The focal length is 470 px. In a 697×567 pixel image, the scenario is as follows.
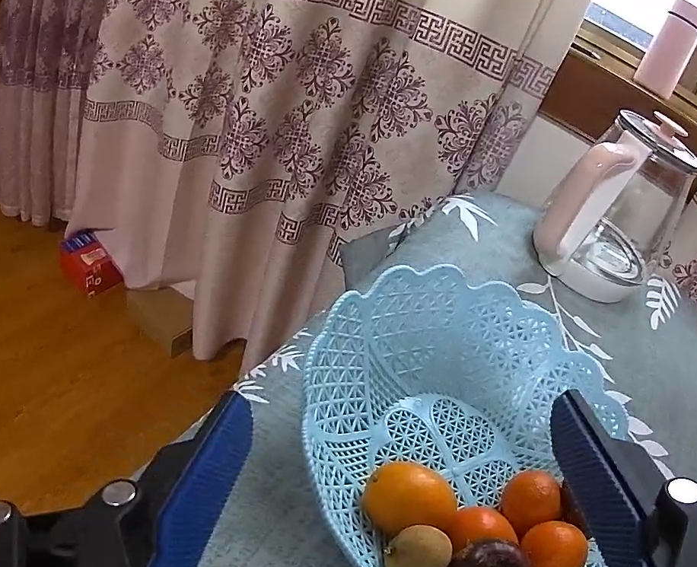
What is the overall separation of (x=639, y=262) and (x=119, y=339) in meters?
1.126

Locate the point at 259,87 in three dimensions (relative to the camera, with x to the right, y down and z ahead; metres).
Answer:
(-0.151, -0.316, 0.706)

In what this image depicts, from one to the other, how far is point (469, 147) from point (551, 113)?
0.466ft

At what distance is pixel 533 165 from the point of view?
2.219ft

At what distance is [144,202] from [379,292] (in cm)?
99.6

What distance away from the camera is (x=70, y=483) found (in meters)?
0.770

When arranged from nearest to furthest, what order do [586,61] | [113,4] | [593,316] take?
[593,316] < [586,61] < [113,4]

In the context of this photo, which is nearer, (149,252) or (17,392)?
(17,392)

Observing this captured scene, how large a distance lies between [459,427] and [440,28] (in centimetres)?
54.9

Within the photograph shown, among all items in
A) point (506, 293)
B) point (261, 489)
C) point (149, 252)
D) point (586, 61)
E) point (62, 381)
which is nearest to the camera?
point (261, 489)

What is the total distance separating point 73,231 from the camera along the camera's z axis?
3.863 feet

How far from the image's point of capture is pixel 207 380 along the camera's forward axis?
1089 millimetres

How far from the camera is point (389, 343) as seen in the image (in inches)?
10.42

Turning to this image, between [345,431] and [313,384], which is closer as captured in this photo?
[313,384]

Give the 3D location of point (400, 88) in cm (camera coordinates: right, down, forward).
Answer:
(7.3, -28.9, 65.0)

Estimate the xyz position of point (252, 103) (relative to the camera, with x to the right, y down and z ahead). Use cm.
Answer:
(-16.3, -29.4, 72.2)

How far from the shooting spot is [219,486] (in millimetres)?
94

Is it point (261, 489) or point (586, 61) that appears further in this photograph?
point (586, 61)

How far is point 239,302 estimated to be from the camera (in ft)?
3.327

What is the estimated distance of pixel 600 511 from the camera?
0.077 m

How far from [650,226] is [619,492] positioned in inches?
19.34

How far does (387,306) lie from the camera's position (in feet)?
0.845

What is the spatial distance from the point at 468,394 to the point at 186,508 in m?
0.240
